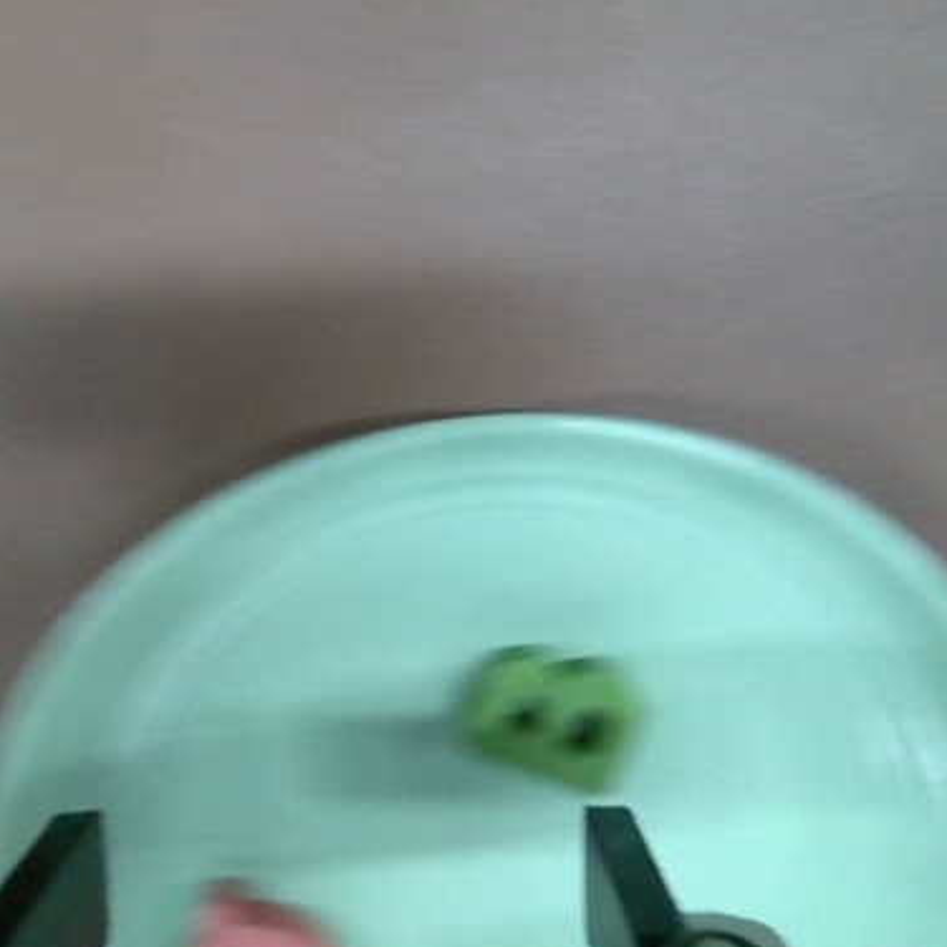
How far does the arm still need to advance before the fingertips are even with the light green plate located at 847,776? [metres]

0.025 m

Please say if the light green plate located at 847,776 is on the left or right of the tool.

right

